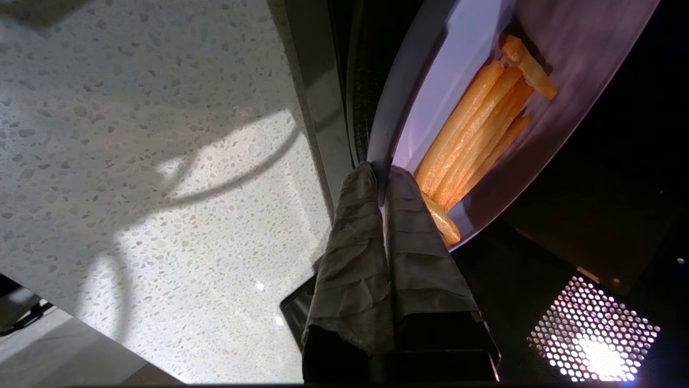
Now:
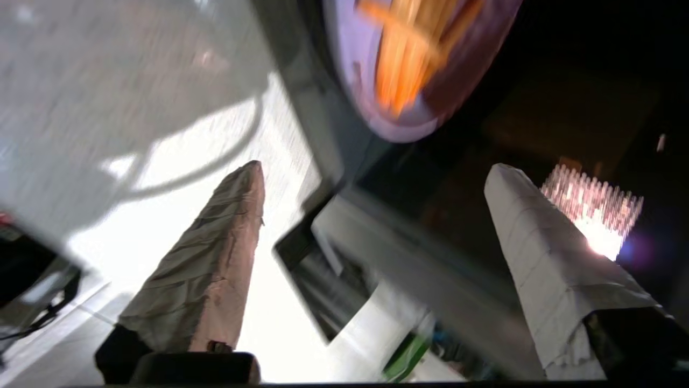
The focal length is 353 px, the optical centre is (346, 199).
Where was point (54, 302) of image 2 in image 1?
[41, 303]
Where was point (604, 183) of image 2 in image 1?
[620, 305]
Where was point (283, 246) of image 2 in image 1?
[291, 304]
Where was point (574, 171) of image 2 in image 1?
[590, 287]
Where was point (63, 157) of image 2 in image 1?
[96, 245]
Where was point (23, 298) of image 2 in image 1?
[10, 298]
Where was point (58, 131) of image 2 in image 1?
[95, 224]
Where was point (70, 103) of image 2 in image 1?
[111, 199]
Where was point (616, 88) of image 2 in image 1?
[637, 202]
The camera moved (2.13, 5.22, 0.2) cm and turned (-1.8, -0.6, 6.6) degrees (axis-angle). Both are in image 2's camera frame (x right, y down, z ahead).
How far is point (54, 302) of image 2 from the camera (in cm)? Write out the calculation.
Match in image 1: (41, 303)
Lens distortion: small
Without the rotation = (41, 303) rotated by (1.8, 0.6, -6.6) degrees = (63, 324)
Shift in y = 324 - 302 = 22 px
Pixels from centre = 324 - 199 = 125 px
Depth = (focal length * move down - pixels from centre * move ahead) / shift = (353 * 5.22 - 125 * 0.2) / 22 = (1842.66 - 25) / 22 = 1817.66 / 22 = 82.6 cm
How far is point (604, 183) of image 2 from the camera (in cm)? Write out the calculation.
Match in image 1: (620, 305)
Lens distortion: small
Without the rotation = (620, 305) rotated by (1.8, 0.6, -6.6) degrees = (634, 262)
Shift in y = 262 - 183 = 79 px
Pixels from centre = 262 - 199 = 63 px
Depth = (focal length * move down - pixels from centre * move ahead) / shift = (353 * 5.22 - 63 * 0.2) / 79 = (1842.66 - 12.6) / 79 = 1830.06 / 79 = 23.2 cm
